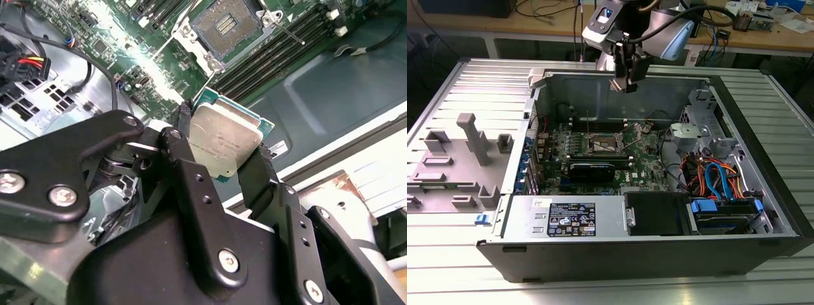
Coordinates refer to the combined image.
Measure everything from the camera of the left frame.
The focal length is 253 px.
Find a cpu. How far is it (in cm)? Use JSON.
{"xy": [223, 141], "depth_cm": 14.6}
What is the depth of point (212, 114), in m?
0.136
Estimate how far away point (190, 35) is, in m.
0.267
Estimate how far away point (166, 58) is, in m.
0.287
